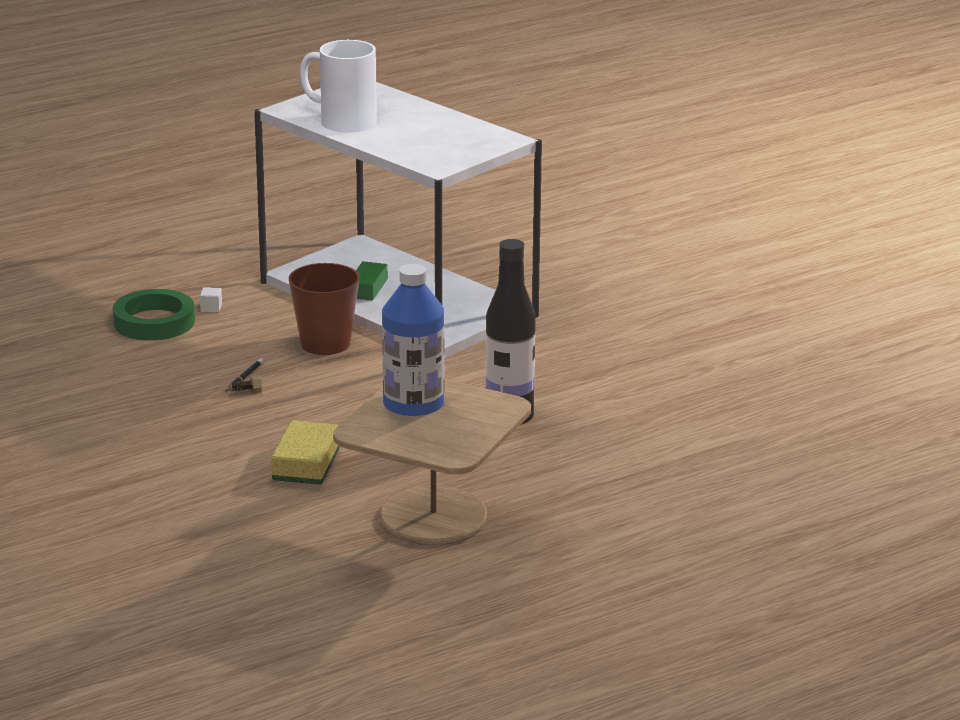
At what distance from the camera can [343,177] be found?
3781mm

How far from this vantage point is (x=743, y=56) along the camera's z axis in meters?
4.256

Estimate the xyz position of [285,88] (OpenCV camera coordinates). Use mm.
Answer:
(-317, -442, 4109)

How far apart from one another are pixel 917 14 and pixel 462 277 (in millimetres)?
1382

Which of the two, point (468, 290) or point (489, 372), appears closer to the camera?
point (489, 372)

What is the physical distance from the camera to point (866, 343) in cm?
329.8

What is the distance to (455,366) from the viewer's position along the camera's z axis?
127.27 inches

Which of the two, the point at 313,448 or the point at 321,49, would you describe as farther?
the point at 321,49

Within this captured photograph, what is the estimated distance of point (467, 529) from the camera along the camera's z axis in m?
2.857

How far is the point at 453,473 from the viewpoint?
2.738 meters

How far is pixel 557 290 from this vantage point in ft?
11.272

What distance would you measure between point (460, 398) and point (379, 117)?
579 millimetres

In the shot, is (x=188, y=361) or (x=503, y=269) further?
(x=188, y=361)

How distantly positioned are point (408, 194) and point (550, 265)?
0.319 metres

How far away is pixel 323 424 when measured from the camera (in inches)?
119.10

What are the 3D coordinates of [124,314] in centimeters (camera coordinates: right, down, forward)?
(-46.6, -6.0, 330.7)

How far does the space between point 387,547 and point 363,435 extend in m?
0.134
